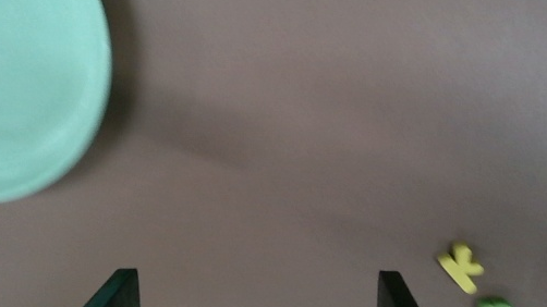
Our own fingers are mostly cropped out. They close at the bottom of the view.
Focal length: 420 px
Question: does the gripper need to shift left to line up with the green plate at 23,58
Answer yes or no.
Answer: Yes.

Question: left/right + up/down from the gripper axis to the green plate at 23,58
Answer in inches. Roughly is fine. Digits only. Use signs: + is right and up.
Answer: (-6, 4)

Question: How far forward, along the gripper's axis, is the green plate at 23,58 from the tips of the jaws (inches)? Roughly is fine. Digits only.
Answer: 4

